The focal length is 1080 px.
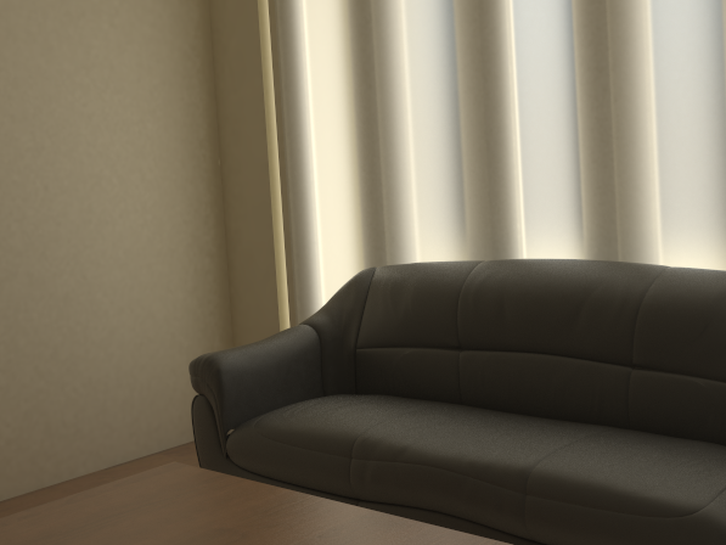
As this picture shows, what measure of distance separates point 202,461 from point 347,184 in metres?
1.40

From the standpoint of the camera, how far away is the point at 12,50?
4436 mm

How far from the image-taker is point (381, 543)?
96.7 inches

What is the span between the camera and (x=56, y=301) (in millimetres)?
4646

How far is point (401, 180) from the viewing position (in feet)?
14.8

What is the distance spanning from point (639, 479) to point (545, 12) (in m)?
1.84

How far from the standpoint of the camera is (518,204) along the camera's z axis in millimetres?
4140

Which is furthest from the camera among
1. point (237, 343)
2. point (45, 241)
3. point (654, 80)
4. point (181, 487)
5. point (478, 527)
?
point (237, 343)

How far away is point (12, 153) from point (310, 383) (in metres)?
1.59

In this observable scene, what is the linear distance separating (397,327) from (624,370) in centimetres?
95

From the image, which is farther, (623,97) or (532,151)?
(532,151)

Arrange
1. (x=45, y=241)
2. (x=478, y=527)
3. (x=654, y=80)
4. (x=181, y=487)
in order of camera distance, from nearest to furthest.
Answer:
(x=181, y=487)
(x=478, y=527)
(x=654, y=80)
(x=45, y=241)

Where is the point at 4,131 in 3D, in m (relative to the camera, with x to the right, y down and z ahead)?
(-1.49, -0.58, 4.43)

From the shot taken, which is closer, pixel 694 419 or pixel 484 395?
pixel 694 419

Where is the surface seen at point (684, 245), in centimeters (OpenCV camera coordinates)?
(110, -9, 371)

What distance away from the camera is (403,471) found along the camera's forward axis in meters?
3.30

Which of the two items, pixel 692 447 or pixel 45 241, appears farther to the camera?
pixel 45 241

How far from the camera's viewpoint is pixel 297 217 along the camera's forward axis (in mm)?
4957

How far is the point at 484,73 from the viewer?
416cm

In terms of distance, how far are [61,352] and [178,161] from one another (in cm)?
106

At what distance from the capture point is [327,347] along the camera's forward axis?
4250 mm

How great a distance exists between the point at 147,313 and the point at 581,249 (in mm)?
2092

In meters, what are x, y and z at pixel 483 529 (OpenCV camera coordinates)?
(0.35, 0.74, 3.15)
